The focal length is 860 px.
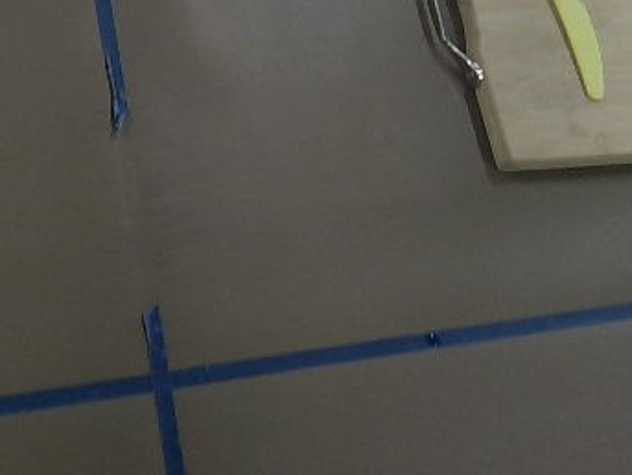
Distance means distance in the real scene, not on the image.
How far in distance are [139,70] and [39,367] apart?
18.5 centimetres

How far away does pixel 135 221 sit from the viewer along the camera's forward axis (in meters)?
0.475

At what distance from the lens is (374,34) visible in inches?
22.07

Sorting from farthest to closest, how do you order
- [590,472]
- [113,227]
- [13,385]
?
[590,472], [113,227], [13,385]

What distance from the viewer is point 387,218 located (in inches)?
20.53

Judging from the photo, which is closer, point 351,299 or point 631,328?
point 351,299

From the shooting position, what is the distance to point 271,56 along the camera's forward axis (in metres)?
0.534

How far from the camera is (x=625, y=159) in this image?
571mm

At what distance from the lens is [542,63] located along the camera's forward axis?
1.863ft

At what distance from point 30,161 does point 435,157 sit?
0.247m

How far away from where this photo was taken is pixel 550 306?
534 millimetres

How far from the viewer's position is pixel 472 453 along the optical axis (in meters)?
0.491

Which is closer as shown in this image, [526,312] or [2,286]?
[2,286]

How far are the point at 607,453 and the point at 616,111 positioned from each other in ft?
0.700

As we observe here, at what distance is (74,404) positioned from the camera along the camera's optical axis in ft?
1.430

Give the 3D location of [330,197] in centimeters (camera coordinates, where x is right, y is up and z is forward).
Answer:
(0.9, 2.4, 51.5)

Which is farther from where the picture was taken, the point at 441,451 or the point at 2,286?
the point at 441,451

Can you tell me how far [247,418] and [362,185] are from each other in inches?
6.16

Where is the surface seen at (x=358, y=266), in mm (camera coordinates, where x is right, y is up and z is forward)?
(24, -16, 506)

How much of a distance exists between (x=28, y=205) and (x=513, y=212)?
293mm

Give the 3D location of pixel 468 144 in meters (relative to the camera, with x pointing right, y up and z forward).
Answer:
(0.096, 0.059, 0.554)

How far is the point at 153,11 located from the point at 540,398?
0.324 m

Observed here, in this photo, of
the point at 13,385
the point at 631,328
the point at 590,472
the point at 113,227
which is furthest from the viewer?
the point at 631,328
